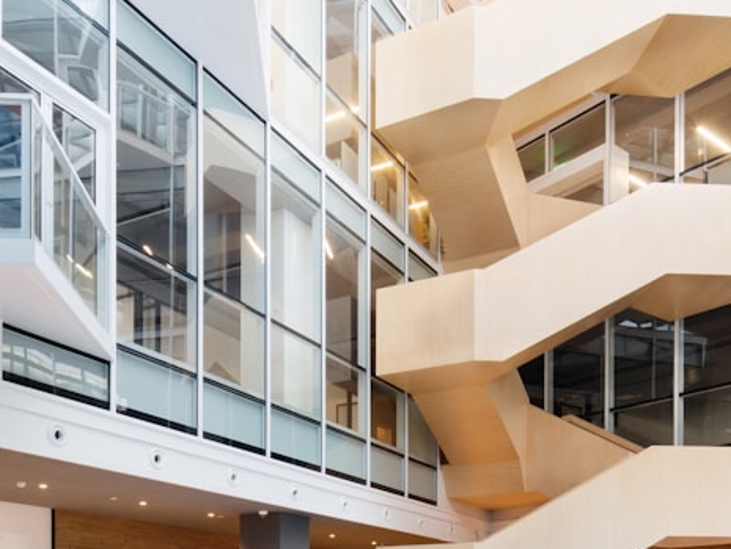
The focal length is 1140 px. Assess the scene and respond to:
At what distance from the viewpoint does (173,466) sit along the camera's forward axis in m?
15.2

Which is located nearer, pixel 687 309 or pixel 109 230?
pixel 109 230

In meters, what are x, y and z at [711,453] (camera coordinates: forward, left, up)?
(19.08, -5.95, -3.08)

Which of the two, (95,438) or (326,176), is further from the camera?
(326,176)

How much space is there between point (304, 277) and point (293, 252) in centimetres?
57

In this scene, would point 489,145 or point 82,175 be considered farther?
point 489,145

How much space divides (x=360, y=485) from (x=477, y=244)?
19.8 feet

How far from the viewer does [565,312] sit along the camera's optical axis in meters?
19.5

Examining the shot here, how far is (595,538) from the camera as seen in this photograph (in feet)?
62.5

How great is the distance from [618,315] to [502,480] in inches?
178

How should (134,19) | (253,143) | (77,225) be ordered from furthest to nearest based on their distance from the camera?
(253,143) → (134,19) → (77,225)

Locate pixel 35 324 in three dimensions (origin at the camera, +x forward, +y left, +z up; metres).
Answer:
(12.33, 3.50, -0.54)

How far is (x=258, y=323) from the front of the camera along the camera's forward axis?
18.0 metres

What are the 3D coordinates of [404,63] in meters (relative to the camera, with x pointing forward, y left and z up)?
(21.35, -0.75, 3.92)

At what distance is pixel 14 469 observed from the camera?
45.7 feet

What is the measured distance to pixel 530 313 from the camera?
779 inches

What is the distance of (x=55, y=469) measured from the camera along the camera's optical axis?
1408 cm

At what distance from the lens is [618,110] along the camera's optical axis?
25.3 metres

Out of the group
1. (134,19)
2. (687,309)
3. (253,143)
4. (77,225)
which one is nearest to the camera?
(77,225)

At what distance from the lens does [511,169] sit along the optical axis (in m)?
22.8

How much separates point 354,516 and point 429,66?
829cm

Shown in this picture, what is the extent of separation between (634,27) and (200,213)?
856cm

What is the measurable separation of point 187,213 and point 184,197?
23 cm
